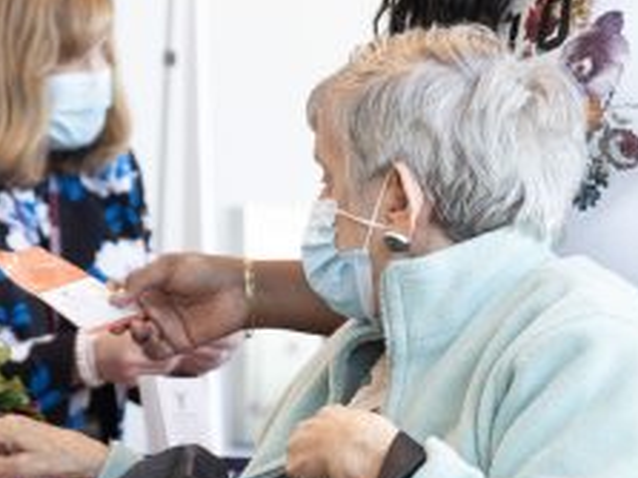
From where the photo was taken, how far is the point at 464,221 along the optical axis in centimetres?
204

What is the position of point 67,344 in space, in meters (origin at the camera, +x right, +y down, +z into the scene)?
(-0.37, 0.15, 3.49)

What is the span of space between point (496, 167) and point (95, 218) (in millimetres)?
2024

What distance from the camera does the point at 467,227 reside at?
6.71 feet

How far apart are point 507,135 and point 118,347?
2.68 ft

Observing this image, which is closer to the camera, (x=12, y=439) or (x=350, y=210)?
(x=350, y=210)

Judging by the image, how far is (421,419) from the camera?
77.6 inches

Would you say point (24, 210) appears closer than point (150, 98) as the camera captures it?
Yes

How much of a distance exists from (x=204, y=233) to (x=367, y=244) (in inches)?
131

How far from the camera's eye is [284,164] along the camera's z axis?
21.5ft

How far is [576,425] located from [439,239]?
28 centimetres

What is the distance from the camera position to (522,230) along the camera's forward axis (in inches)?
80.0

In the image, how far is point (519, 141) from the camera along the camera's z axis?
204 centimetres

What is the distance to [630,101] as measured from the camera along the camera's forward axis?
2162mm

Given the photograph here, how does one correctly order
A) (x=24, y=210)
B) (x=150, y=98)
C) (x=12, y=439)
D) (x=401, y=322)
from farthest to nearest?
(x=150, y=98) > (x=24, y=210) > (x=12, y=439) > (x=401, y=322)

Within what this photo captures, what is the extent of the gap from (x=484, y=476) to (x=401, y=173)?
295 millimetres

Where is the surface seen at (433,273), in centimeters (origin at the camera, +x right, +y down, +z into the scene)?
(9, 3, 199)

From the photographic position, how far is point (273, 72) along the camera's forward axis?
6569 mm

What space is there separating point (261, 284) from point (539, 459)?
2.51 feet

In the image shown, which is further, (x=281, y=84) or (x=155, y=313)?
(x=281, y=84)

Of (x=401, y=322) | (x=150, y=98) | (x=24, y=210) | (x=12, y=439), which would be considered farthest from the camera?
(x=150, y=98)

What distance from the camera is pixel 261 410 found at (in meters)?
6.45

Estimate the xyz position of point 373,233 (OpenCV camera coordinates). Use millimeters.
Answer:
(46, -5, 2063)
